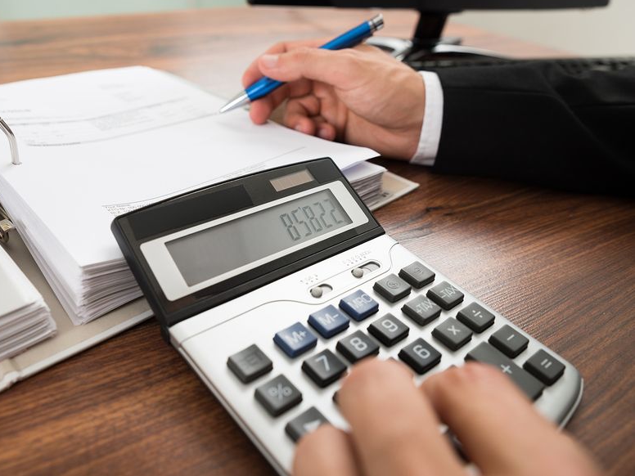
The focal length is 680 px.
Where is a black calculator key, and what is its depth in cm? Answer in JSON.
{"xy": [507, 369], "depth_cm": 22.9}
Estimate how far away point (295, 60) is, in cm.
36.9
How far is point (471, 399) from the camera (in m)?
0.193
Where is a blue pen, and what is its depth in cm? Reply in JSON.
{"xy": [333, 43], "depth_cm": 41.0}
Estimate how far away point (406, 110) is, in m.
0.372
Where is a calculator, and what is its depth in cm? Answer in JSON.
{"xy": [311, 303], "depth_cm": 25.0}
